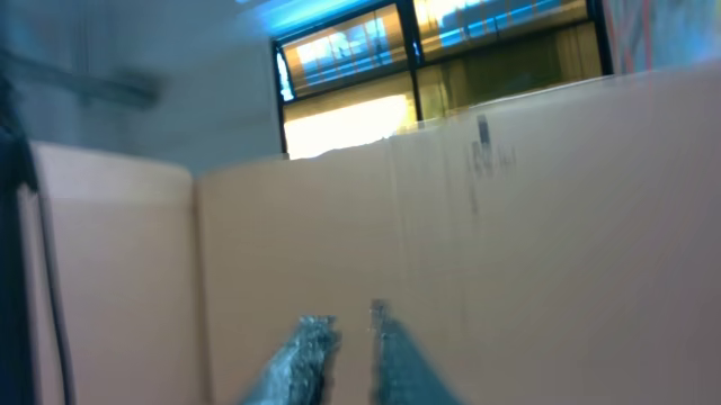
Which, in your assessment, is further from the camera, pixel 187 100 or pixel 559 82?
pixel 187 100

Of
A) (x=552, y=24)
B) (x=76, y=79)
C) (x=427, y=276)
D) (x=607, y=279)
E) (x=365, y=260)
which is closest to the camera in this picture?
(x=607, y=279)

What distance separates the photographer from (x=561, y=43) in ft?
8.245

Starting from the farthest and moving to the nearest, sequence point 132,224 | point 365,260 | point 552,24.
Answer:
point 552,24, point 132,224, point 365,260

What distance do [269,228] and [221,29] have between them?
273.8 centimetres

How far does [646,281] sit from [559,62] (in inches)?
90.41

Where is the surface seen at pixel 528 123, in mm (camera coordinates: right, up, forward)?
(379, 172, 804)

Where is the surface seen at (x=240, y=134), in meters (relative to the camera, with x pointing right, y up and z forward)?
(-1.000, 0.569, 3.128)

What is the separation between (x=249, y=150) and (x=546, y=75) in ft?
7.743

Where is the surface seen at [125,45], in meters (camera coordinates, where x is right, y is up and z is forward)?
(-2.235, 1.499, 3.493)

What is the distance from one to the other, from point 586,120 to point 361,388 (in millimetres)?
832

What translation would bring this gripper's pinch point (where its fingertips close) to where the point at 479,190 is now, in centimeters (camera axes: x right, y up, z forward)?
(28.2, 5.8, 75.1)

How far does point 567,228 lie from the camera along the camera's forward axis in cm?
76.5

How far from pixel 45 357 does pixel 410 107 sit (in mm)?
2557

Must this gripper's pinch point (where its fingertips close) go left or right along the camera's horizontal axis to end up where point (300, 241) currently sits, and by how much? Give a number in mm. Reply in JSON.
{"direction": "left", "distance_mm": 164}

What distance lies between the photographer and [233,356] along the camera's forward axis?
3.745 ft

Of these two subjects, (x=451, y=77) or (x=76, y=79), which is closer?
(x=451, y=77)

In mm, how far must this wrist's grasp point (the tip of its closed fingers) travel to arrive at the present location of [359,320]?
914

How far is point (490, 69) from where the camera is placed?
271.2 centimetres

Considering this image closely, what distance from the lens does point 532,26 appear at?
2.563 m

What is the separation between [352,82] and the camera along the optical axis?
9.901ft

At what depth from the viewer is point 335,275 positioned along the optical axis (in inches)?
39.37

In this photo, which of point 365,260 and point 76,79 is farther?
point 76,79

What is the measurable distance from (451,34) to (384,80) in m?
0.605

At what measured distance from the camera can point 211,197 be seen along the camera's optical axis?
1213 mm

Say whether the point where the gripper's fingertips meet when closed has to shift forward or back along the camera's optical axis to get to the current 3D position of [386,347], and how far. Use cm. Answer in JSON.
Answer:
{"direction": "back", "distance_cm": 1.8}

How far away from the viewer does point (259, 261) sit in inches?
43.84
